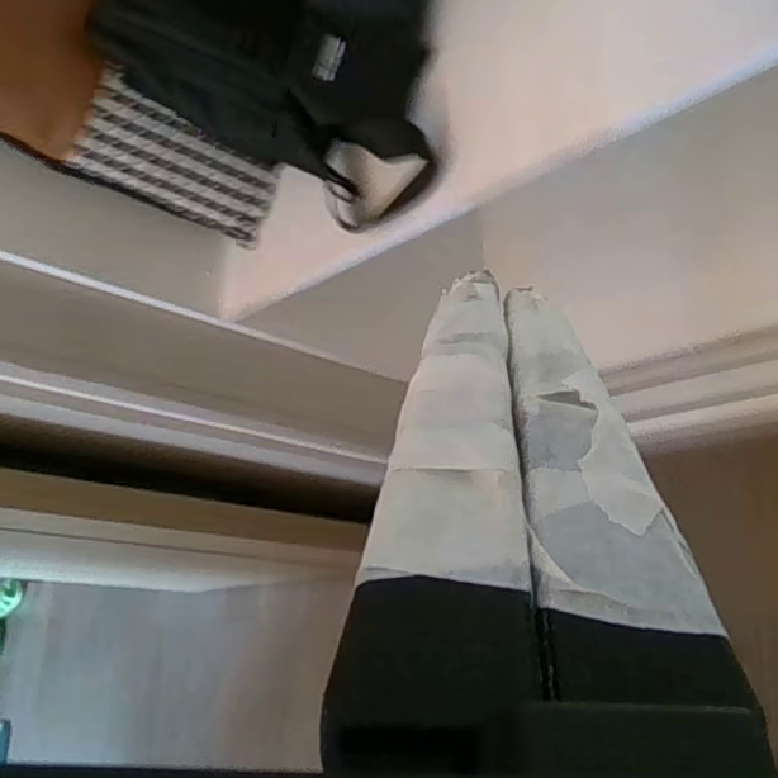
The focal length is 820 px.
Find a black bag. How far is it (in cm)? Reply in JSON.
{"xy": [262, 4], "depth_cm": 77.2}
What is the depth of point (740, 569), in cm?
98.1
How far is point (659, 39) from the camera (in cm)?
57.4
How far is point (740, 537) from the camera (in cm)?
99.1
